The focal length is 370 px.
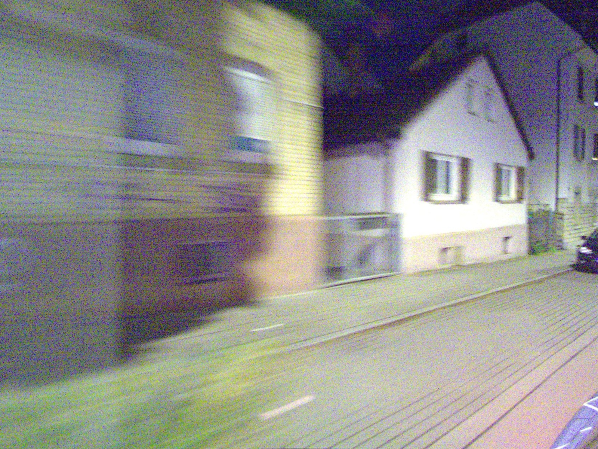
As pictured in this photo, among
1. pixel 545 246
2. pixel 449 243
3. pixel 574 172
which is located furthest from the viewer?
pixel 574 172

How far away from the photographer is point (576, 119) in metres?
19.1

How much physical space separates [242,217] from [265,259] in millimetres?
848

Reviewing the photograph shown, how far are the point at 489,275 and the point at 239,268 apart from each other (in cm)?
674

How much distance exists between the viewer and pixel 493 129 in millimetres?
12463

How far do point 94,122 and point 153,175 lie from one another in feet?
3.10

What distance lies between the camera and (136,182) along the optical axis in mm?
5055

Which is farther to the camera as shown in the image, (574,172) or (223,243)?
(574,172)

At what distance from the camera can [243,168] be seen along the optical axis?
19.7ft

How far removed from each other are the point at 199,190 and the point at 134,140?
111 cm

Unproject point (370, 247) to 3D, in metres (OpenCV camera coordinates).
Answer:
(1.97, 0.62, 10.19)

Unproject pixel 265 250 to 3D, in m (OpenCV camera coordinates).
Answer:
(-0.58, 0.43, 6.37)

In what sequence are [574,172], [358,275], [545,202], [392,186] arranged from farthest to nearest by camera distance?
1. [574,172]
2. [545,202]
3. [392,186]
4. [358,275]

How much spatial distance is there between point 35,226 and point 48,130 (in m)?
1.11

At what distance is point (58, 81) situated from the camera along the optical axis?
1719mm

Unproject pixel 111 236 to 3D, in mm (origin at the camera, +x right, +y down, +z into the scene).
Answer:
(-2427, 150, 4789)

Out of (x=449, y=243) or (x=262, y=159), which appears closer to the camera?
(x=262, y=159)

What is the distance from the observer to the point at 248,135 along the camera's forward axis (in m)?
6.40

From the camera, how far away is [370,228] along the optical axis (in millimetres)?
8436

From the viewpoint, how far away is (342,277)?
335 inches

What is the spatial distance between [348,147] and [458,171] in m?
3.42

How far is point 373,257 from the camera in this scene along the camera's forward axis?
8.57m

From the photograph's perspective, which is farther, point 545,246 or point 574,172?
point 574,172
